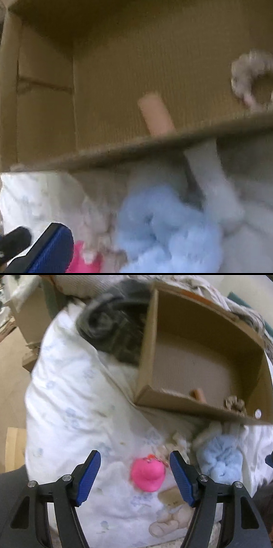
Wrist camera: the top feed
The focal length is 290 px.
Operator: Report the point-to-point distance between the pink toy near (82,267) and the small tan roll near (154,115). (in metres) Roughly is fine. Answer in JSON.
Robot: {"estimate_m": 0.16}
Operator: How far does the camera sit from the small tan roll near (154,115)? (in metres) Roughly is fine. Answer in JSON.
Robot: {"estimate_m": 0.25}
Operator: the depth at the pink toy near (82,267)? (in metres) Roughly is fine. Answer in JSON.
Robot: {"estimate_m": 0.25}
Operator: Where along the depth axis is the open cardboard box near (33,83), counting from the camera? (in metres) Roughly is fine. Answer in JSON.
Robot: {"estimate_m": 0.30}
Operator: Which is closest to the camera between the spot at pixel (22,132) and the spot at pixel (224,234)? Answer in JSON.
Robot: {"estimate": "spot at pixel (224,234)"}
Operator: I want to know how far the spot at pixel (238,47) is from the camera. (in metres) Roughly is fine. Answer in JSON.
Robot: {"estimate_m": 0.22}
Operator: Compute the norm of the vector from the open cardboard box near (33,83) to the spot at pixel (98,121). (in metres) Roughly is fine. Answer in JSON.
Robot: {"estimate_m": 0.09}
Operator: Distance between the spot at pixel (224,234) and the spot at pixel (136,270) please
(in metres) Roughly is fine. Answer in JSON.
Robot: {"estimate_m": 0.07}
